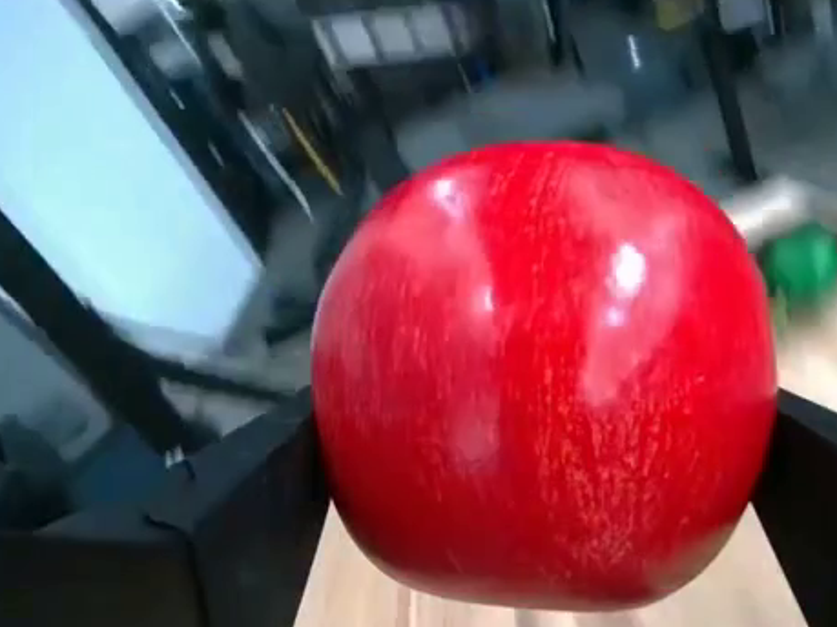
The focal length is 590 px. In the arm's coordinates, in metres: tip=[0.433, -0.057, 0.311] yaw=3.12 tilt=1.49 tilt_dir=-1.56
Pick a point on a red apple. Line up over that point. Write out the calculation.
Red apple: at (544, 378)
Where the gripper would land: (539, 404)
Error right in the image ≈ 0.007 m
Error up in the image ≈ -0.028 m, after correcting for the viewing angle (in raw pixels, the point is above the landing spot)
Image right, in the arm's axes = (cos(yaw), sin(yaw)) = (cos(3.12), sin(3.12)) = (-1.000, 0.022)
Image up, in the arm's axes = (-sin(yaw), cos(yaw)) = (-0.022, -1.000)
Move = error right × image right + error up × image up = 0.007 × (-1.000, 0.022) + (-0.028) × (-0.022, -1.000) = (-0.006, 0.028) m
Goal = tip + move = (0.433, -0.057) + (-0.006, 0.028) = (0.427, -0.029) m
Length of the move = √((-0.006)² + 0.028²) = 0.029 m
Lined up to begin with (within 0.02 m)? 0.029 ≥ 0.02, so no
